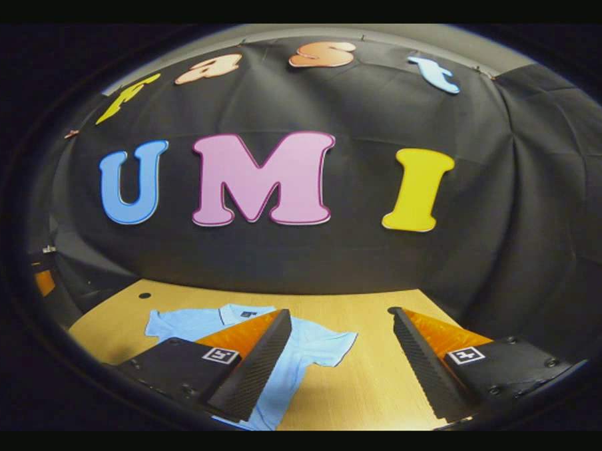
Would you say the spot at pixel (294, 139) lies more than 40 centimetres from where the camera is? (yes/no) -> yes
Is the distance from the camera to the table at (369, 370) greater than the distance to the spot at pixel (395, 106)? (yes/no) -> no
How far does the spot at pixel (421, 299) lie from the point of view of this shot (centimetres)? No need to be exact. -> 64
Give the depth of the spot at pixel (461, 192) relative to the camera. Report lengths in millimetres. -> 551
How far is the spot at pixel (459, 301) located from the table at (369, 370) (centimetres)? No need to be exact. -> 56
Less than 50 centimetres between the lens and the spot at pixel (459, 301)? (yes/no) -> no
